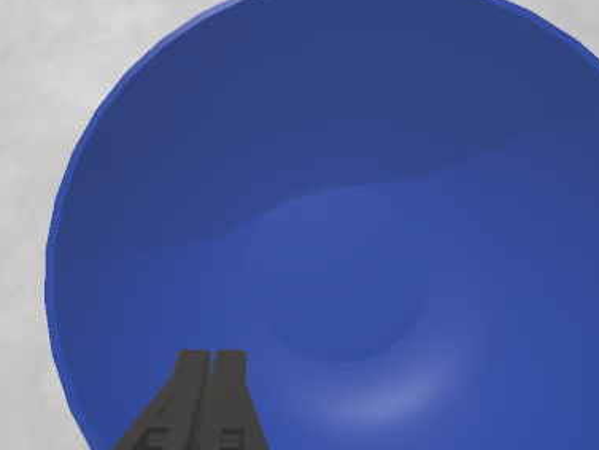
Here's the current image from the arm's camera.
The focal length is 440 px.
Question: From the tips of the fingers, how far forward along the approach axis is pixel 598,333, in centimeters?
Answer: 3.3 centimeters

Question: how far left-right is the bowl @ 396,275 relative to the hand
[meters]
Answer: right 0.070 meters

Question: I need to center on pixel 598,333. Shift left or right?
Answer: right

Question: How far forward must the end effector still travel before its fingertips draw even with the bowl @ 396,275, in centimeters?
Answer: 7.8 centimeters

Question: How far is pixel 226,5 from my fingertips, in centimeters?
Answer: 12.3 centimeters

